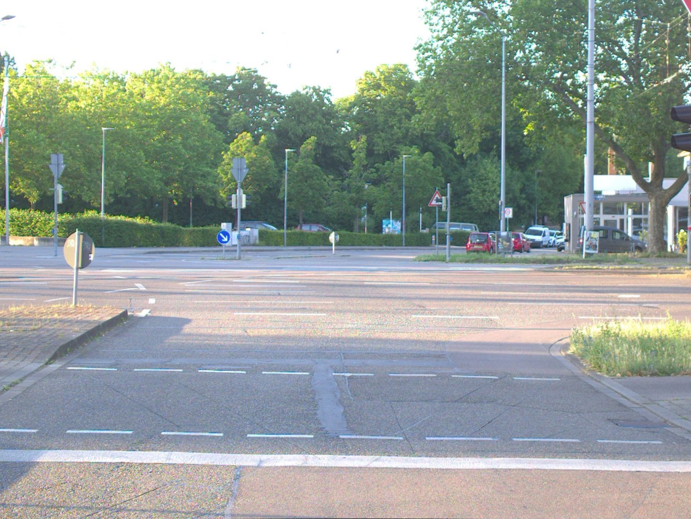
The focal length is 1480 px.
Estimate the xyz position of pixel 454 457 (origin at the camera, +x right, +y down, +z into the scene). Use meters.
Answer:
(0.78, 1.41, 10.60)

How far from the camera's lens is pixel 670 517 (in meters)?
8.50

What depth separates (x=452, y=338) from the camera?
21.1 metres

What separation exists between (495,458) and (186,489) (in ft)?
8.87

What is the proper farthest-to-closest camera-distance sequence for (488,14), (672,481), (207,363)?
(488,14)
(207,363)
(672,481)

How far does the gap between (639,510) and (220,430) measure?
4.13m

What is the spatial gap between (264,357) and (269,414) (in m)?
4.72

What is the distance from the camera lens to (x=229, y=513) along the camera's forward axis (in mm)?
8264

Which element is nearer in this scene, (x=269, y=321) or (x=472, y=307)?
(x=269, y=321)

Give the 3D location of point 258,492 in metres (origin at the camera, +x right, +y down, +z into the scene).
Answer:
(-0.53, 1.41, 8.99)

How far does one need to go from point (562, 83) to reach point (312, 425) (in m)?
59.5

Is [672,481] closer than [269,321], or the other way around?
[672,481]

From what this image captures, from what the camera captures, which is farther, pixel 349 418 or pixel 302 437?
pixel 349 418

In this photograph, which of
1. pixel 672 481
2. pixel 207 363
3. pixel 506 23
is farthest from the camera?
pixel 506 23

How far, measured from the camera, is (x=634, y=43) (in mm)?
65506

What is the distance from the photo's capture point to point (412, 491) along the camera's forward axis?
910 centimetres

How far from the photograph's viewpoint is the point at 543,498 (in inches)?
353

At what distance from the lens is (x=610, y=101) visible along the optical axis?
73.2m

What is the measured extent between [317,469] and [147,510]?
179 cm

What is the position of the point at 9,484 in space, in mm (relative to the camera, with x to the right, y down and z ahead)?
(-2063, 1371, 9098)

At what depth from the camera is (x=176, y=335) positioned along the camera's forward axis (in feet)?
67.3

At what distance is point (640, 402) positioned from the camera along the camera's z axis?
14.6m

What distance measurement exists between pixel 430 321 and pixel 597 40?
43564 mm
